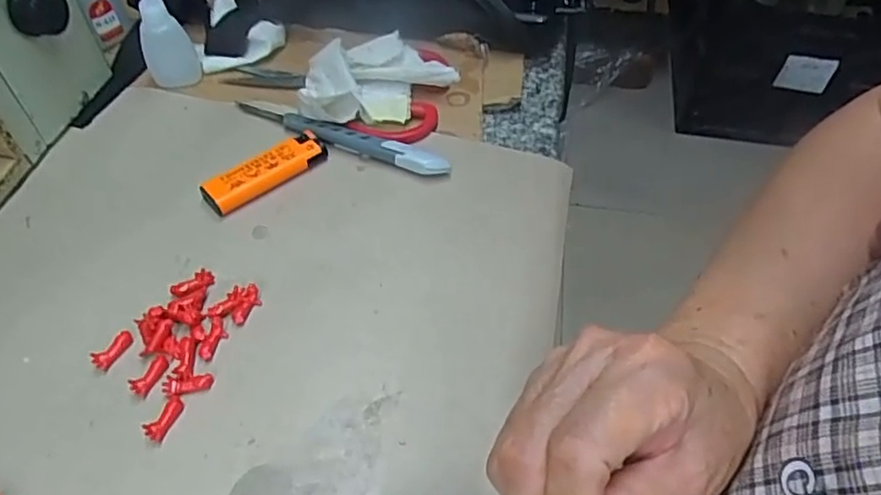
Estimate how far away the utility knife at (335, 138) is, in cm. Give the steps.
Opposite edges: (239, 102), (451, 171)
Actual span across the view ~ 14.7 cm
Apparent span = sqrt((451 - 239)**2 + (171 - 102)**2) = 223 px
Focal length ~ 630 px
Depth = focal length * actual span / apparent span = 630 * 14.7 / 223 = 41.5 cm
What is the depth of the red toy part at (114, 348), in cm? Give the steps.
Opposite edges: (93, 366), (133, 336)
Actual span across the view ~ 2.6 cm
Apparent span = sqrt((133 - 93)**2 + (366 - 336)**2) = 50 px
Depth = focal length * actual span / apparent span = 630 * 2.6 / 50 = 32.8 cm
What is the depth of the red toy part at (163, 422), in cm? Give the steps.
Opposite edges: (182, 399), (147, 438)
Actual span across the view ~ 2.5 cm
Apparent span = sqrt((182 - 147)**2 + (438 - 399)**2) = 52 px
Depth = focal length * actual span / apparent span = 630 * 2.5 / 52 = 30.3 cm
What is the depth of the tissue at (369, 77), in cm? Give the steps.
Opposite edges: (306, 76), (460, 78)
Actual span across the view ~ 10.5 cm
Apparent span = sqrt((460 - 306)**2 + (78 - 76)**2) = 154 px
Depth = focal length * actual span / apparent span = 630 * 10.5 / 154 = 43.0 cm
